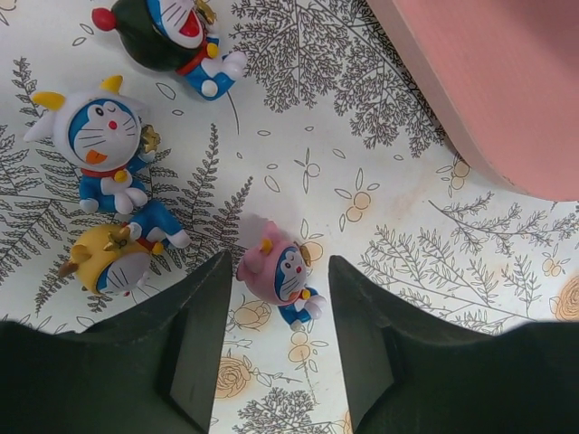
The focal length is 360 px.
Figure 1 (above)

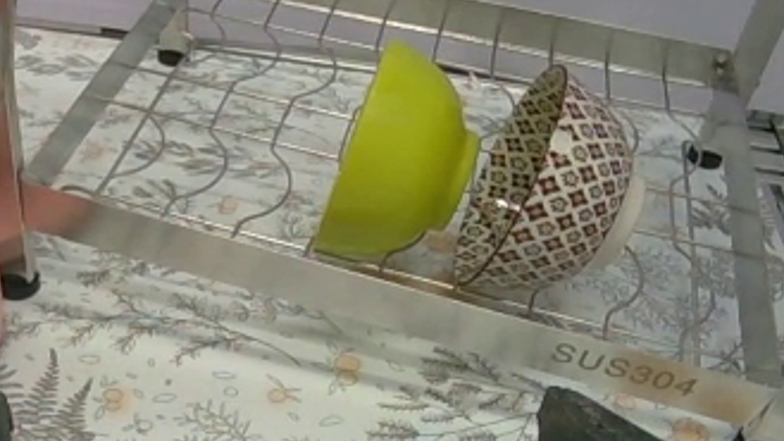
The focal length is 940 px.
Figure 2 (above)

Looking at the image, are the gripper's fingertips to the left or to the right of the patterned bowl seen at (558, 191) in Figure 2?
left

